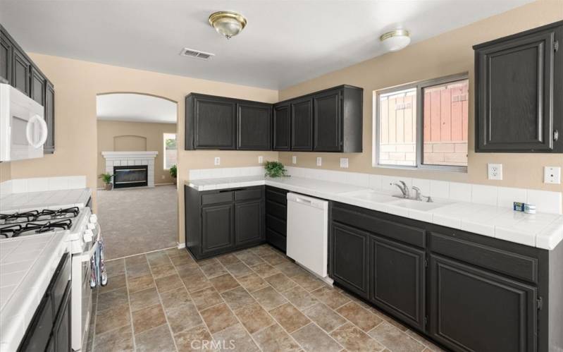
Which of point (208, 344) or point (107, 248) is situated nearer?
point (208, 344)

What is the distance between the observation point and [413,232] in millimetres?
2054

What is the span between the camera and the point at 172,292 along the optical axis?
2747mm

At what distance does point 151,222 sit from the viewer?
17.6 ft

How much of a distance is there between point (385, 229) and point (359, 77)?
192 centimetres

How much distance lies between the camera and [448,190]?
2488 mm

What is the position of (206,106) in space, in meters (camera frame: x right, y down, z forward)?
(-1.01, -0.93, 3.73)

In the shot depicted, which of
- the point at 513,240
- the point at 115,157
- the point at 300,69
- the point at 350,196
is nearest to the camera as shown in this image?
the point at 513,240

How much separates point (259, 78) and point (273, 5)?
79.5 inches

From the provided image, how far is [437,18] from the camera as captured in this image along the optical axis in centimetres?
224

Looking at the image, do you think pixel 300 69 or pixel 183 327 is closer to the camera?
pixel 183 327

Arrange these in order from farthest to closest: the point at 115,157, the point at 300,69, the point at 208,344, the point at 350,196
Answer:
the point at 115,157
the point at 300,69
the point at 350,196
the point at 208,344

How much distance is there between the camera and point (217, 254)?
363cm

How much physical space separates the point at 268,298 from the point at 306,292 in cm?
38

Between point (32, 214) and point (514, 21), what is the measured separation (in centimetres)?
377

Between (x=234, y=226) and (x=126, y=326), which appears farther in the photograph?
(x=234, y=226)

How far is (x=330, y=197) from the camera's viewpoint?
2.78 meters

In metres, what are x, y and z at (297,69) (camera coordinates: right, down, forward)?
(0.20, -1.39, 3.63)

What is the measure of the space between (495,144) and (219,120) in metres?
3.08

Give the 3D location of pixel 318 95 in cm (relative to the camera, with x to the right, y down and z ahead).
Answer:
(46, -99, 343)

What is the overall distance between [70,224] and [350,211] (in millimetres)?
2124

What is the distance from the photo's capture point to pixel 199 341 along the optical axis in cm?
205

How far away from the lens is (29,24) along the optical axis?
2.34m
